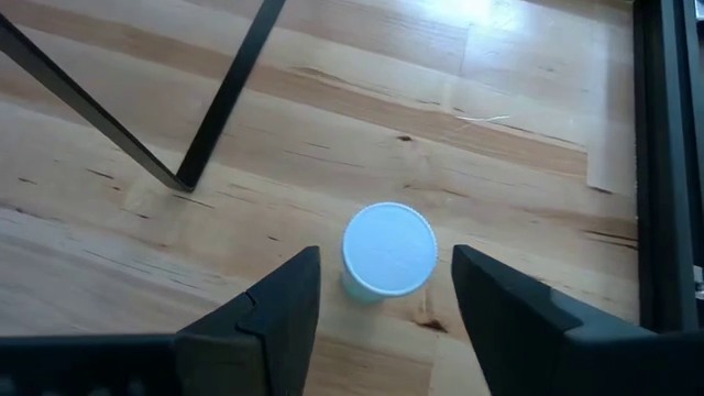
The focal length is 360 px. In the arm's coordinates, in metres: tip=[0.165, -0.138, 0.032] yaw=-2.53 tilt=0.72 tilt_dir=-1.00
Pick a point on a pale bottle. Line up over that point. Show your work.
Pale bottle: at (388, 251)
Going straight down, the gripper lands at: (393, 258)
Gap right in the image ≈ -0.003 m
Gap up in the image ≈ 0.000 m
Image right, in the arm's axes = (cos(yaw), sin(yaw)) = (cos(-2.53), sin(-2.53)) = (-0.819, -0.574)
Image up, in the arm's axes = (-sin(yaw), cos(yaw)) = (0.574, -0.819)
Move = gap right × image right + gap up × image up = -0.003 × (-0.819, -0.574) + 0.000 × (0.574, -0.819) = (0.002, 0.002) m
New position = tip + move = (0.165, -0.138) + (0.002, 0.002) = (0.167, -0.136) m
Distance to move = √(0.002² + 0.002²) = 0.003 m
Lined up already (within 0.02 m)? 0.003 < 0.02, so yes
